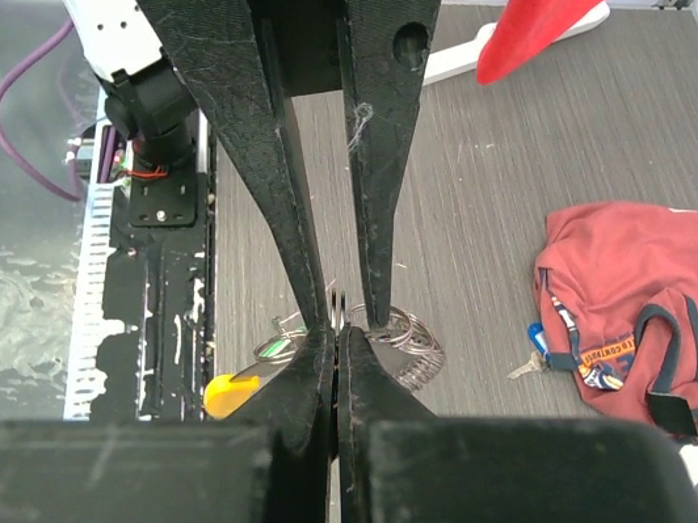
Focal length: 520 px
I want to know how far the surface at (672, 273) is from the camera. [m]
around 0.550 m
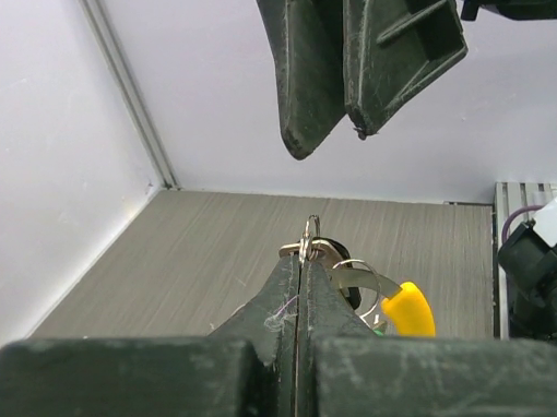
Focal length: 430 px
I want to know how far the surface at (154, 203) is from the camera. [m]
around 0.962 m
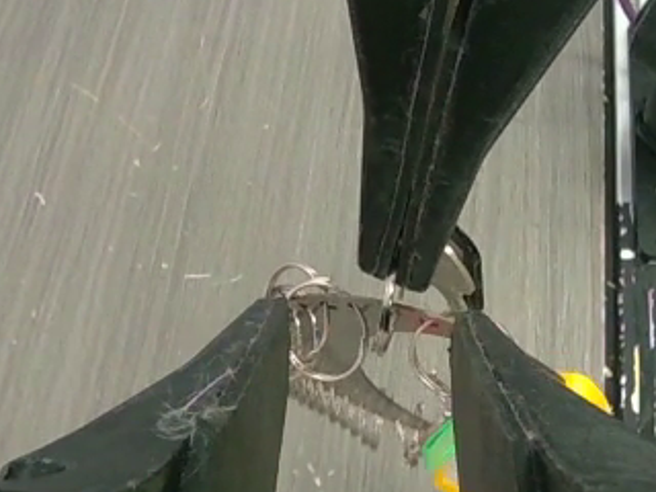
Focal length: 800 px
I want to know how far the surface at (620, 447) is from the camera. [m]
around 0.079 m
